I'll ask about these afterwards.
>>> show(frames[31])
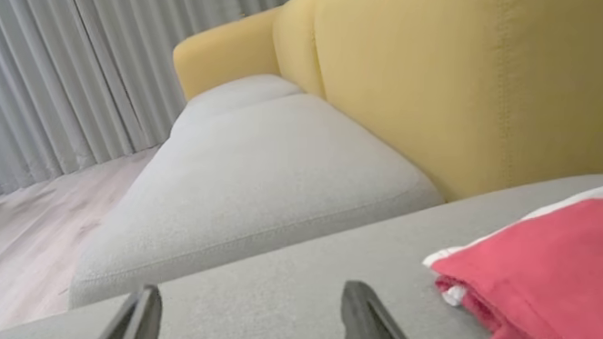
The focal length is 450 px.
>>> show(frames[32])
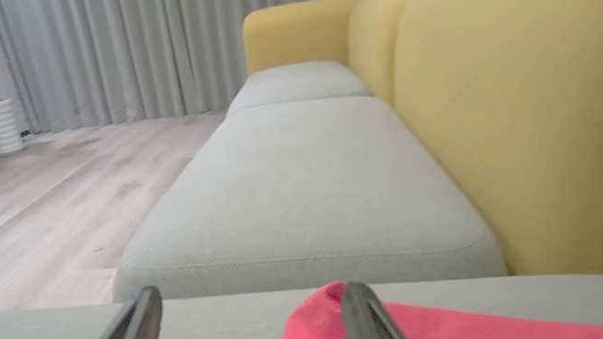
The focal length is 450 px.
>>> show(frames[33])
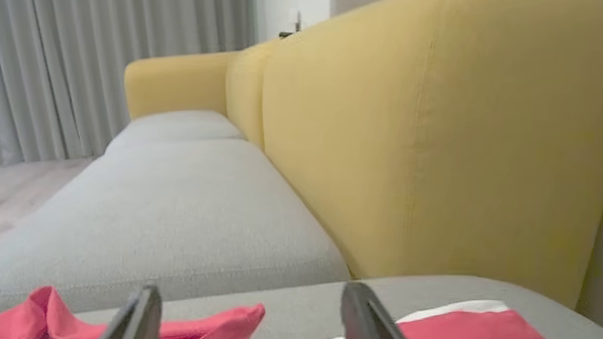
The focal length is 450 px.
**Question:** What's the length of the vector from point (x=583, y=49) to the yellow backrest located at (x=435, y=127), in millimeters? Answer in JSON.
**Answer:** {"value_mm": 187}

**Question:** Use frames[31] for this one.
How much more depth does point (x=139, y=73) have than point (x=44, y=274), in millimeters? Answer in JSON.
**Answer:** {"value_mm": 1979}

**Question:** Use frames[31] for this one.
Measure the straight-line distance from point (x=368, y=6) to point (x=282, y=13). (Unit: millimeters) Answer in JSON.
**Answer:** {"value_mm": 1473}

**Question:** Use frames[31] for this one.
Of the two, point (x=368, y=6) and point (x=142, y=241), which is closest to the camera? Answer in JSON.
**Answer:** {"value": "point (x=142, y=241)"}

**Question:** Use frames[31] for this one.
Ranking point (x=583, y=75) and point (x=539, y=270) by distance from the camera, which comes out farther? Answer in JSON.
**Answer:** {"value": "point (x=583, y=75)"}

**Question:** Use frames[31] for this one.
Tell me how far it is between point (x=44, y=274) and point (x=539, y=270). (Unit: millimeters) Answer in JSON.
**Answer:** {"value_mm": 1750}

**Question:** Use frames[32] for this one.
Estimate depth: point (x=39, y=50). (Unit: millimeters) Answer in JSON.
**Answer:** {"value_mm": 3568}

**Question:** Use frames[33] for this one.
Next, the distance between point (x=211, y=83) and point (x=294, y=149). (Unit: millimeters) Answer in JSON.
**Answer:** {"value_mm": 1780}

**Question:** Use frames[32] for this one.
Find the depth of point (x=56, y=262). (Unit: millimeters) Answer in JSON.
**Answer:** {"value_mm": 1376}

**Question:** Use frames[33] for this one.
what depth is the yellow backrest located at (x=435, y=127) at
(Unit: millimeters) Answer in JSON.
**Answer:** {"value_mm": 576}

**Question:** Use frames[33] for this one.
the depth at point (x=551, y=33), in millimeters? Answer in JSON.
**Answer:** {"value_mm": 579}

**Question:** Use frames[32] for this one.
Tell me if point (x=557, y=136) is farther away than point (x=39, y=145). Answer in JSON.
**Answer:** {"value": false}

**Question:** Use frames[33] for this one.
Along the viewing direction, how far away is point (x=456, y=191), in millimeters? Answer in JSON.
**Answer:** {"value_mm": 590}

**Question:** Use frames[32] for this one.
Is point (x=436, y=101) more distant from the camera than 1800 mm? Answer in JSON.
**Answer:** {"value": false}

